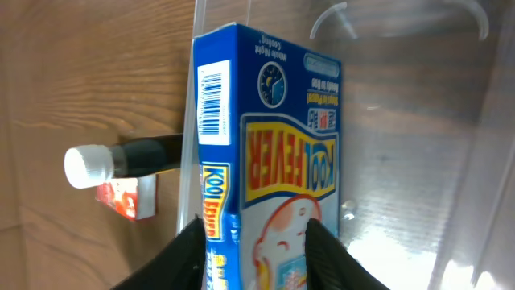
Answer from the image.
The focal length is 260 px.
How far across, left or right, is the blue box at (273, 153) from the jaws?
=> 9 mm to the right.
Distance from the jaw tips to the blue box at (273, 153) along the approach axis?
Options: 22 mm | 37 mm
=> 37 mm
